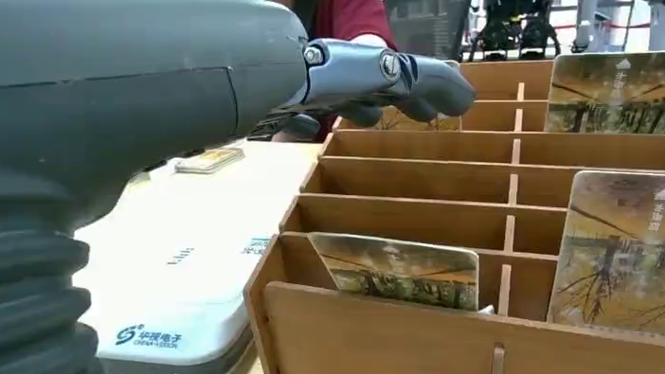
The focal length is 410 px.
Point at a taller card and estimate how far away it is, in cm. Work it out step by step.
Position in the image: (617, 92)
Edges: (623, 133), (624, 53)
Span in the image = √((624 - 623)² + (133 - 53)²) = 80 px
Physical span ≈ 3.5 cm
Distance = focal length × physical span / span in the image = 410 × 3.5 / 80 = 17.9 cm
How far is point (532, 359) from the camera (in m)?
0.129
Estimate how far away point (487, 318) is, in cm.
12.7
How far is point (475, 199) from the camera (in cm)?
18.3
